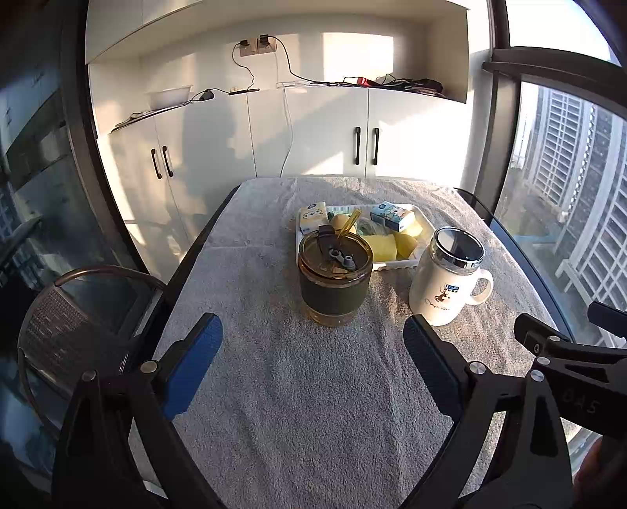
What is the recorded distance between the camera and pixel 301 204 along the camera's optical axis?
0.596 meters

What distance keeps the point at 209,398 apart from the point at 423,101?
2.984 ft

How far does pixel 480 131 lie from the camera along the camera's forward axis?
644mm

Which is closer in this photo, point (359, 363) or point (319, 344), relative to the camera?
point (359, 363)

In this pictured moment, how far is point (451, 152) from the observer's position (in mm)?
718

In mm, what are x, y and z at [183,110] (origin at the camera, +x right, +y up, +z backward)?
(-445, 489, -655)

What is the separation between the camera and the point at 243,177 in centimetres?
82.4

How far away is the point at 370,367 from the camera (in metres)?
0.268

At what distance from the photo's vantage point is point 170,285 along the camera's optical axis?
1.286 feet

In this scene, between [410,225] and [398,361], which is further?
[410,225]

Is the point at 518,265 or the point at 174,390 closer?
the point at 174,390

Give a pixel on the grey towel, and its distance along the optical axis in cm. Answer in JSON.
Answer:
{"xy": [313, 371], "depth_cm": 26.8}

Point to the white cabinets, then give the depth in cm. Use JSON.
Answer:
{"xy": [313, 129], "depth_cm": 71.0}

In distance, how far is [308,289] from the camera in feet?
0.914

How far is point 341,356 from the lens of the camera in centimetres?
28.3

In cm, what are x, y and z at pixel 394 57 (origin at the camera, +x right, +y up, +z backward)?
(38.6, 89.6, -80.7)

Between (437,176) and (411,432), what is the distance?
836 millimetres

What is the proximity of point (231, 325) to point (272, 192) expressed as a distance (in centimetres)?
43.5

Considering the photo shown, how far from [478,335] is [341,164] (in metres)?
0.670

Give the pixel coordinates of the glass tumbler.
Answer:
(335,274)
